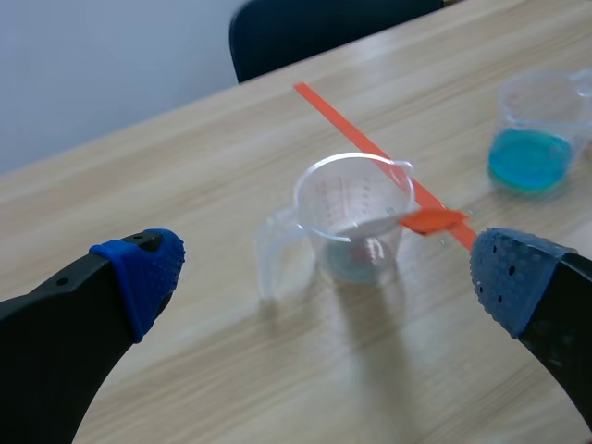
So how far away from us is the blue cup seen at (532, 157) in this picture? 35.3 cm
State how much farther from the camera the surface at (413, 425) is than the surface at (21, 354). 20.1 cm
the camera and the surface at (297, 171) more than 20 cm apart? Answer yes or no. Yes
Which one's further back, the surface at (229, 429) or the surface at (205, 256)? The surface at (205, 256)
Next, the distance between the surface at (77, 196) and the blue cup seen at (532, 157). 54.0 cm
